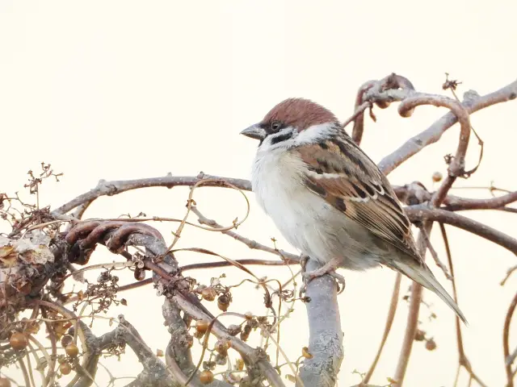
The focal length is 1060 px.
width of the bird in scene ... 5.2 cm
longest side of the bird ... 13.0 cm
